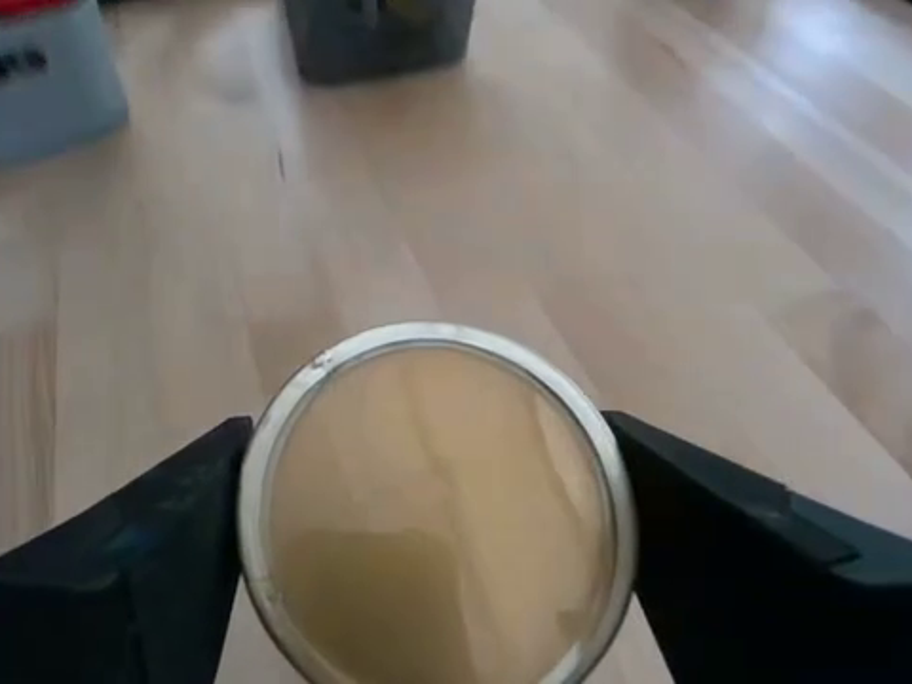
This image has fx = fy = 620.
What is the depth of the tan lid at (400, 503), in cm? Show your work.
Actual size: about 5.7 cm
Opposite edges: (242, 503), (629, 503)
Size in pixels = 629 - 242 = 387 px
Distance from the camera = focal length * actual size / size in pixels = 620 * 5.7 / 387 = 9.1 cm
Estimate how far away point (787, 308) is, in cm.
29.4
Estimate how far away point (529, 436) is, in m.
0.093
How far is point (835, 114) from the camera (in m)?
0.381
